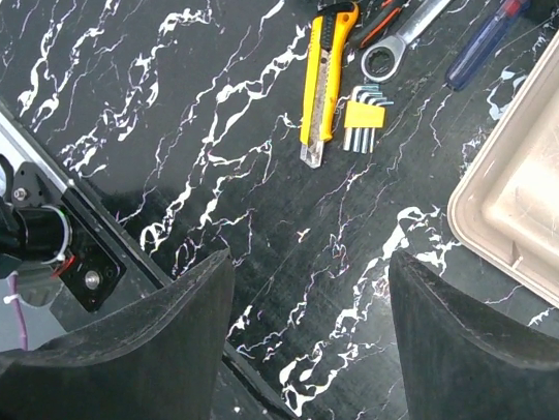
Please estimate the fingertips' distance from the silver wrench. Use metres. Return JSON.
Answer: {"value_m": 0.279}
Would a 0.3 m advance of the TCP along its approach vector fall short of the blue-handled screwdriver? Return JSON.
Answer: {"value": false}
Is the blue-handled screwdriver right of the gripper or left of it? Return JSON.
Answer: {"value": "right"}
